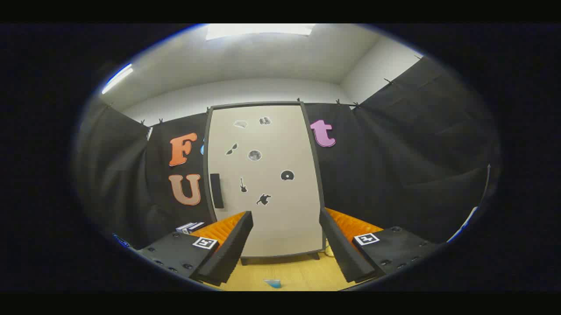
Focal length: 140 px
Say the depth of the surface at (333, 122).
About 111.2 cm.

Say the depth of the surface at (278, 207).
About 44.5 cm.

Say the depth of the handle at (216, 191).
About 41.2 cm.

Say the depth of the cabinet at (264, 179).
About 45.9 cm.

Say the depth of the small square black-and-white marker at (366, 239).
About 7.3 cm.

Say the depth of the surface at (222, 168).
About 44.8 cm.

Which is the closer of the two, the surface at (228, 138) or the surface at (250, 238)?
The surface at (250, 238).

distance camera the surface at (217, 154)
About 45.5 cm.

